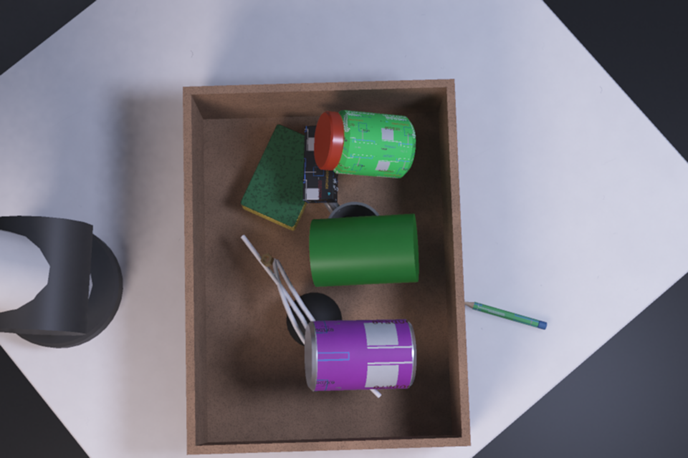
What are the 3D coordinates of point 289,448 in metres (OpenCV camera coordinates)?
(-0.058, 0.232, 1.269)

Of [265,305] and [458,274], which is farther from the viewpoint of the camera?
[265,305]

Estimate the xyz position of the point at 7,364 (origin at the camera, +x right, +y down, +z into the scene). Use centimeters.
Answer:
(-59.7, 24.1, 213.5)

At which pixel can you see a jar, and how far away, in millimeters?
[364,144], 1280 millimeters

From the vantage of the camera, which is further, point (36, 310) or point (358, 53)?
point (358, 53)

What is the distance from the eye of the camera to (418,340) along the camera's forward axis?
140.2cm

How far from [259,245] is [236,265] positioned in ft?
0.116

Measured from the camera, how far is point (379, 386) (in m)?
1.267

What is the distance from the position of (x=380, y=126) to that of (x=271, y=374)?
32.3 cm

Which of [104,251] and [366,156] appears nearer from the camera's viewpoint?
[366,156]

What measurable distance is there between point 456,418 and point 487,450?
82.3cm

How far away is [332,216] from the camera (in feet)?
4.417

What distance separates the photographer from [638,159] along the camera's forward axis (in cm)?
143.7

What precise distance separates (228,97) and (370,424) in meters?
0.408

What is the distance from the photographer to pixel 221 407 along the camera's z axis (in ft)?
4.561

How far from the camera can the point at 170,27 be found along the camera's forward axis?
1459mm

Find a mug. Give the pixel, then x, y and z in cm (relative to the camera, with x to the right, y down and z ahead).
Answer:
[364,250], at (2.1, 2.3, 126.2)

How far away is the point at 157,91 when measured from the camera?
4.750 feet

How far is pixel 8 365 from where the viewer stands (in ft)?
7.004
